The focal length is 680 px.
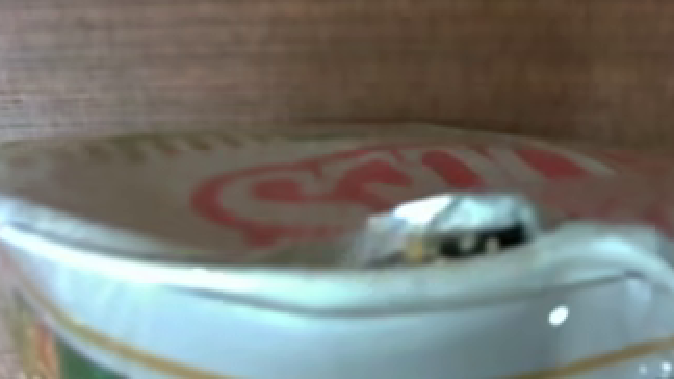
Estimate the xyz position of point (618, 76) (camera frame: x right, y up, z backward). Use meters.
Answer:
(0.051, 0.021, -0.120)

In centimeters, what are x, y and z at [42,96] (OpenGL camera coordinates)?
(-5.4, 1.7, -13.4)

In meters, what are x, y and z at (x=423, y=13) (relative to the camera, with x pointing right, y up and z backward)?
(0.016, 0.031, -0.124)

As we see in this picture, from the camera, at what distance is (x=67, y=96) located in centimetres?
13.4

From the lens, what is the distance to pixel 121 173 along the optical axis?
0.418ft

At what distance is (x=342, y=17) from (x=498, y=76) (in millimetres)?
30

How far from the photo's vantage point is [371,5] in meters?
0.126

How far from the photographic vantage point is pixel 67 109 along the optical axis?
13.4 cm

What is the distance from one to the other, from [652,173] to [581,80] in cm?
2.2

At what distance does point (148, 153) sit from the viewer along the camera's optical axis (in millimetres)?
131

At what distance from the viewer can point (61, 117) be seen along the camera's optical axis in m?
0.134

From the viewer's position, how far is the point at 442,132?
124 millimetres

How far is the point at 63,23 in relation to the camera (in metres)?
0.134

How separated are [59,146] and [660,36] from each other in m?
0.113

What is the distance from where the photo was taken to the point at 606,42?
0.394ft
